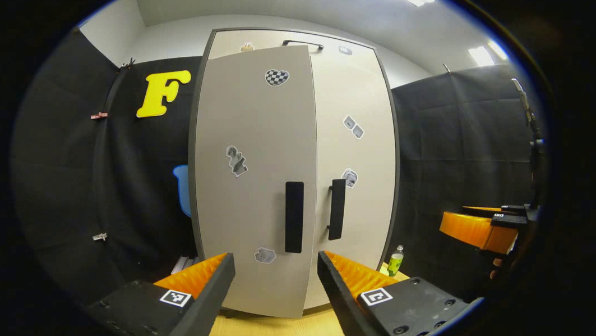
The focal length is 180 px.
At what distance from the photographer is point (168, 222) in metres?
0.70

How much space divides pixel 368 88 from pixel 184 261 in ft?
3.12

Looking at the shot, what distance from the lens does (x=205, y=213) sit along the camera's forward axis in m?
0.37

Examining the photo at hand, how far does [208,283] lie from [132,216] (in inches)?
36.75

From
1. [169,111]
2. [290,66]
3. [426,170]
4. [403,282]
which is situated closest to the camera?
[403,282]

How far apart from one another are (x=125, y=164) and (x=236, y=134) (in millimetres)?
768

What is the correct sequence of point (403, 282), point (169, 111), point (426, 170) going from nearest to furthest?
point (403, 282) → point (169, 111) → point (426, 170)

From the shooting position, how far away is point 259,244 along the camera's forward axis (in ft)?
1.15

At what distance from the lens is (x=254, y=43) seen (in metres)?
0.40

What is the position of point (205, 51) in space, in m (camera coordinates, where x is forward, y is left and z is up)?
(0.365, 0.252, 0.389)

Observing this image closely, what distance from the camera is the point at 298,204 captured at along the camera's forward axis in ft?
1.05

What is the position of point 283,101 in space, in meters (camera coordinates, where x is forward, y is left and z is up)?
(0.328, 0.024, 0.147)

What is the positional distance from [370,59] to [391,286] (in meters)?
0.67

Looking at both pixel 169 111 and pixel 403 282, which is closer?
pixel 403 282

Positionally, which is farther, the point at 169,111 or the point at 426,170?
the point at 426,170

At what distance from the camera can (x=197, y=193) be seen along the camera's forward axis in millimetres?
370

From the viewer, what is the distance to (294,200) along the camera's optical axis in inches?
12.64

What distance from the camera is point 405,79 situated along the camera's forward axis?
1187 millimetres

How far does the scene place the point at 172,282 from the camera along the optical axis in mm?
71

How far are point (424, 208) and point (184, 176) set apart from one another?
1.44 metres

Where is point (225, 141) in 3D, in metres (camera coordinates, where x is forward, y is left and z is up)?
(0.354, 0.153, 0.064)

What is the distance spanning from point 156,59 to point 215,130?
1016 millimetres

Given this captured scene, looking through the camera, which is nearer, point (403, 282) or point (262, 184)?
point (403, 282)
